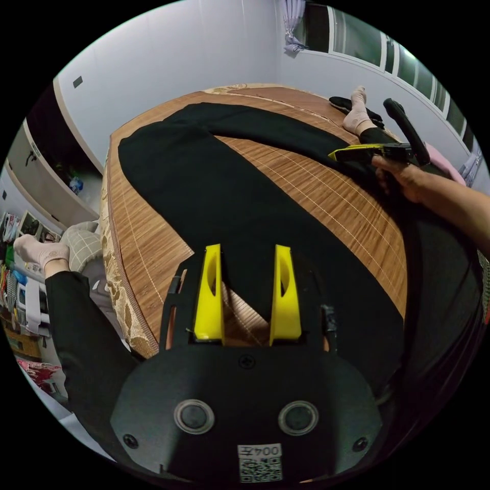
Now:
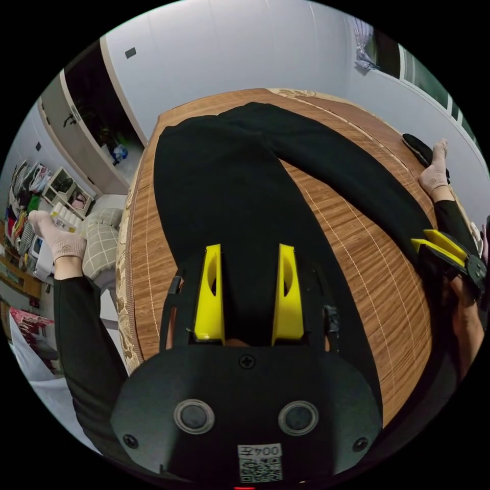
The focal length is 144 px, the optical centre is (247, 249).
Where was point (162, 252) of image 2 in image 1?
[138, 205]
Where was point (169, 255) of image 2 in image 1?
[144, 204]
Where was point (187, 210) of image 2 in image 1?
[152, 177]
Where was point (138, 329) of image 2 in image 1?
[124, 263]
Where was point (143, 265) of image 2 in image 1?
[125, 219]
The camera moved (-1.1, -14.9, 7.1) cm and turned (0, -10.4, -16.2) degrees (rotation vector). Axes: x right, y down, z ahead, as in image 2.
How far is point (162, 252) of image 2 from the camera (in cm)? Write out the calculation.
Same point in image 1: (138, 205)
Lens distortion: too large to triangulate
Estimated depth ≈ 20.4 cm
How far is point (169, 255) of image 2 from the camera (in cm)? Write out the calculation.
Same point in image 1: (144, 204)
Lens distortion: too large to triangulate
Estimated depth ≈ 20.1 cm
